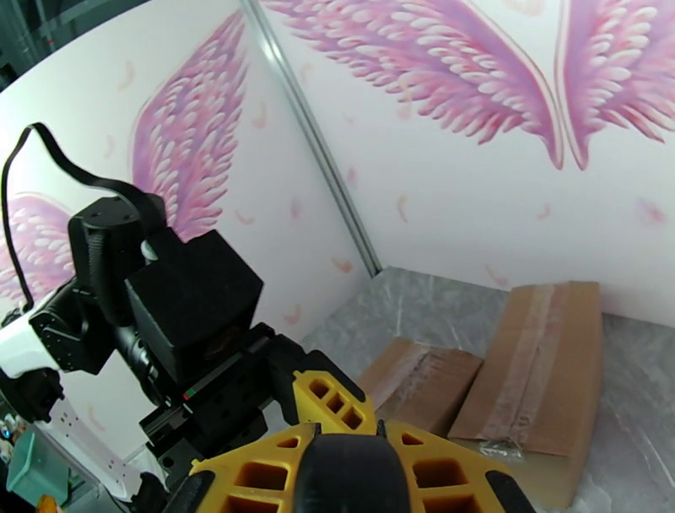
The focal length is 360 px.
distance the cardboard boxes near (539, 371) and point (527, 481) The distance is about 120 mm.
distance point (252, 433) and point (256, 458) The distance is about 143 mm.
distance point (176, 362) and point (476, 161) The distance is about 584 mm.
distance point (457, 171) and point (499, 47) The distance is about 257 mm.
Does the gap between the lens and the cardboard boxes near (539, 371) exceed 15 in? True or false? False
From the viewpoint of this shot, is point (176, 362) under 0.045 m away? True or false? False
